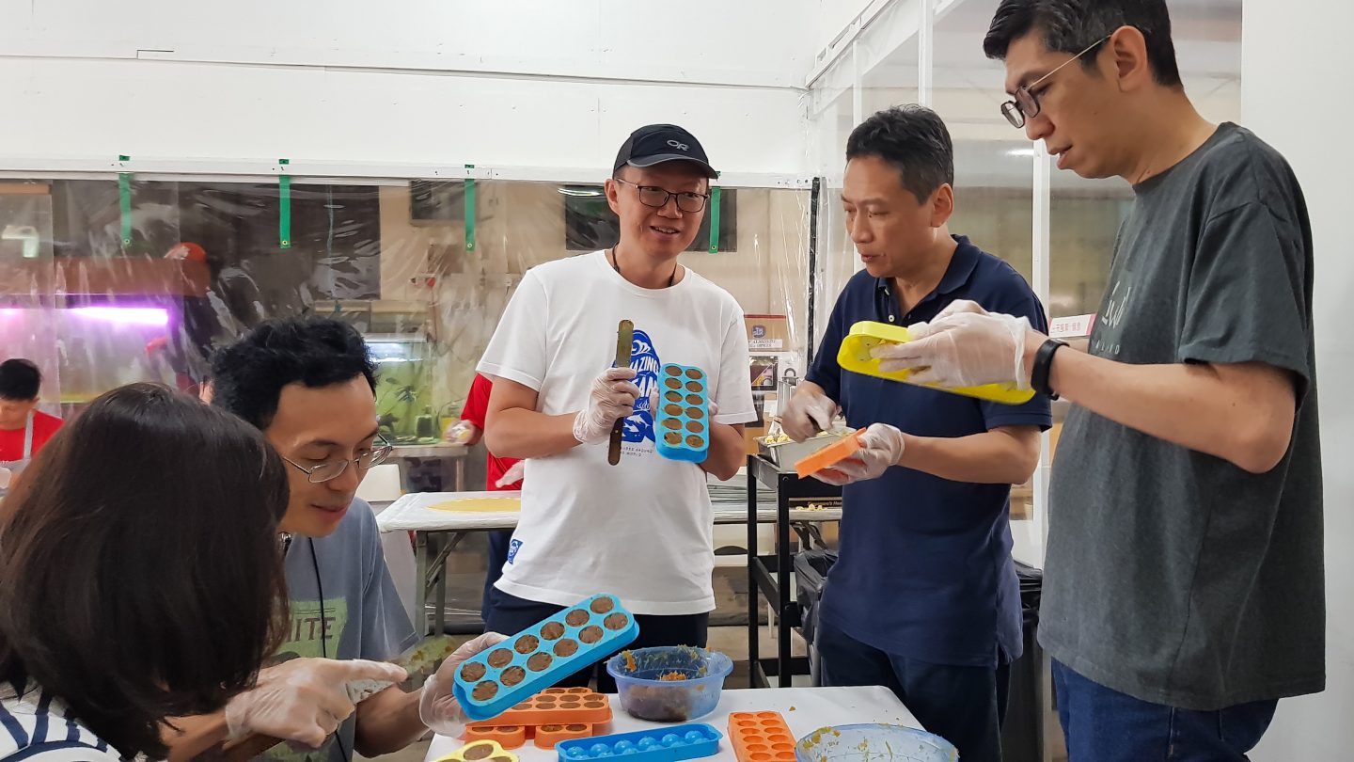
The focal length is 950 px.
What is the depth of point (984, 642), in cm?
139.3
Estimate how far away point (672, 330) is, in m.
1.790
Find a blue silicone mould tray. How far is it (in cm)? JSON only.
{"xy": [542, 655], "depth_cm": 121.9}
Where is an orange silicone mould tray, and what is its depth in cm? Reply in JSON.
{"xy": [557, 709], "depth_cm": 133.5}
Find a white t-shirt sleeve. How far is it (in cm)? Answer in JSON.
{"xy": [520, 337], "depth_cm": 175.8}
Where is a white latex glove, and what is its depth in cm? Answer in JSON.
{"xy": [302, 698], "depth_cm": 110.9}
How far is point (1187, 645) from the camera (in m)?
1.027
